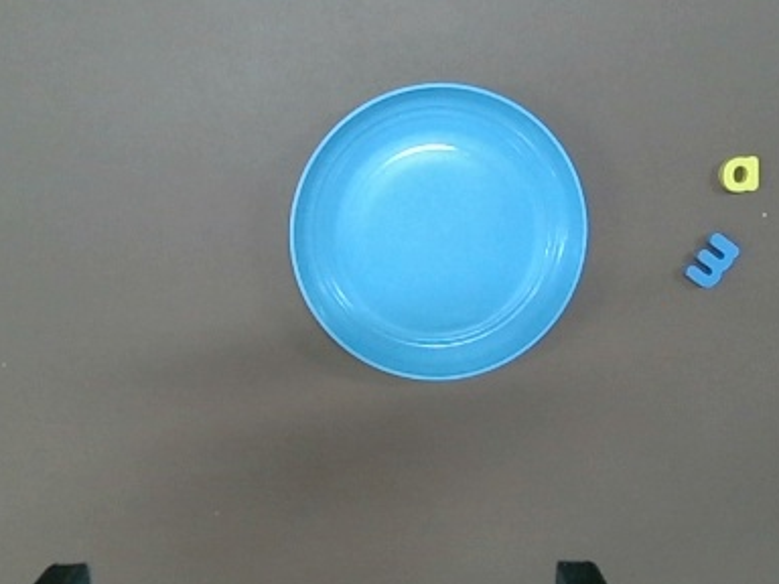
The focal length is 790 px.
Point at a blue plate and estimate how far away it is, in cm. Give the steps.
Pixel: (439, 207)
Edges: (291, 231), (587, 231)
Size in pixels = 587 - 291 = 296 px
Real size ≈ 19.7 cm
Depth = focal length × real size / size in pixels = 790 × 19.7 / 296 = 52.6 cm
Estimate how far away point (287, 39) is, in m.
0.52
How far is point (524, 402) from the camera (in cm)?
56.6
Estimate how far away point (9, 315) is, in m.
0.54
